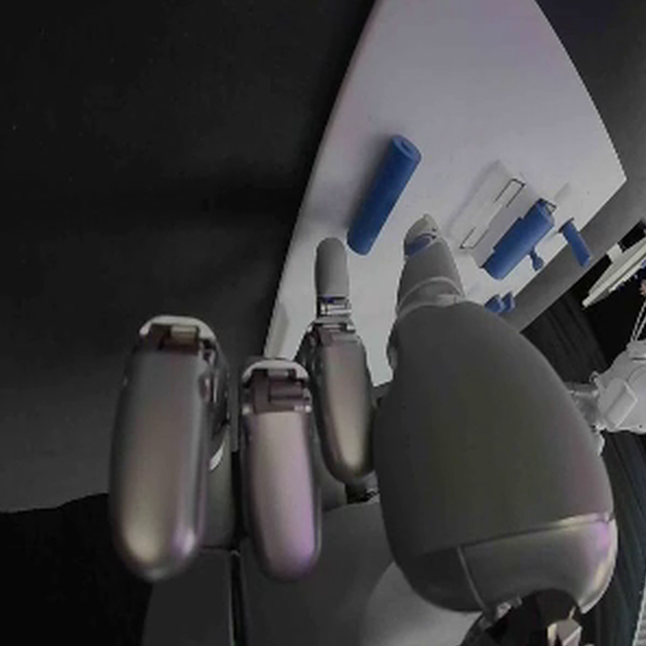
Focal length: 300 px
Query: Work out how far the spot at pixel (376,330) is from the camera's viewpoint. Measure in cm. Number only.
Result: 26.5
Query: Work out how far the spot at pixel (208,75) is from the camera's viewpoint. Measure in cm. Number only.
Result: 8.0
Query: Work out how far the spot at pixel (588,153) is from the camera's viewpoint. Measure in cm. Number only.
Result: 16.1
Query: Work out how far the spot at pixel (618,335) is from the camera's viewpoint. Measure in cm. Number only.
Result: 156.1
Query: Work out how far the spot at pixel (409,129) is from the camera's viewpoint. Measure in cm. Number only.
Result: 11.6
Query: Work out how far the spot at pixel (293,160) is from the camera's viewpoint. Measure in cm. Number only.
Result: 11.6
